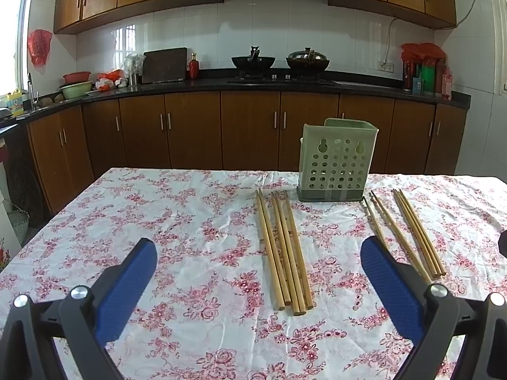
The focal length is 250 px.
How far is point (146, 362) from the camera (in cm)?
15.6
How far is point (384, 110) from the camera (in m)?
1.445
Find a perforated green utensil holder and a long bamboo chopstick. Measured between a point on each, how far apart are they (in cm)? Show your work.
Perforated green utensil holder: at (336, 154), depth ~ 39.7 cm
Long bamboo chopstick: at (385, 213), depth ~ 38.8 cm
Offset across the image ~ 13.8 cm
Depth offset = 39.7 - 38.8 = 0.9 cm
Total distance = sqrt(offset across the image**2 + depth offset**2) = sqrt(13.8**2 + 0.9**2) = 13.8 cm
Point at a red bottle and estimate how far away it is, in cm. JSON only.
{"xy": [193, 65], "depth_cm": 180.7}
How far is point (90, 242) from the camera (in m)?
0.299
